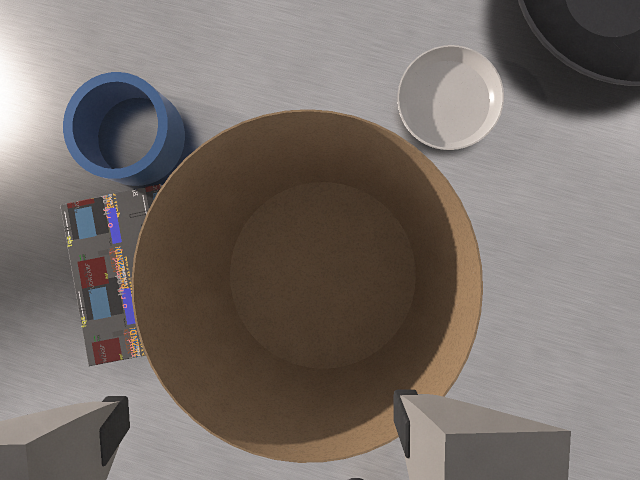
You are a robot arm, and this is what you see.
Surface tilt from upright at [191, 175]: 3°
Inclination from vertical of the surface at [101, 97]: 0°
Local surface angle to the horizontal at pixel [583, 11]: 0°
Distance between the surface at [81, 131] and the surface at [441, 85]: 0.328 m
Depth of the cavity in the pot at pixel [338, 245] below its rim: 0.179 m
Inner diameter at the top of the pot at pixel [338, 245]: 0.206 m
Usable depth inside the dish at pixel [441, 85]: 0.014 m
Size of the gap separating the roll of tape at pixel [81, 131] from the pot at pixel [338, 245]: 0.079 m
